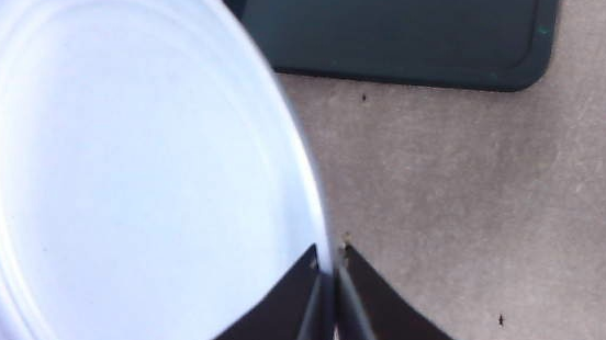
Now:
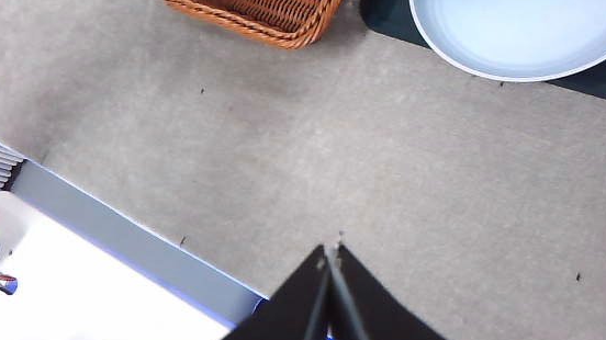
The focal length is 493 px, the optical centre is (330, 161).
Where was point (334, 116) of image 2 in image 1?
hidden
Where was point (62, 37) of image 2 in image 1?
out of view
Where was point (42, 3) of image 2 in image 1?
out of view
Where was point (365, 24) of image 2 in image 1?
hidden
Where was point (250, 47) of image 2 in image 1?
hidden
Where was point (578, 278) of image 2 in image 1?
[500, 321]
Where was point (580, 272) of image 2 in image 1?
[501, 314]
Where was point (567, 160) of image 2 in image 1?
[455, 174]
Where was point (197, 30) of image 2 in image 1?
hidden
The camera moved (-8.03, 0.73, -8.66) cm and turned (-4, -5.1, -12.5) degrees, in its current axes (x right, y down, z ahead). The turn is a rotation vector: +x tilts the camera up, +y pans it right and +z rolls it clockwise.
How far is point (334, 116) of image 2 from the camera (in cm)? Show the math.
Same point in image 1: hidden, so can't triangulate
Estimated depth ≈ 46.4 cm
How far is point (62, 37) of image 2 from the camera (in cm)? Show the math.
Same point in image 1: out of view, so can't triangulate
Estimated depth ≈ 61.7 cm
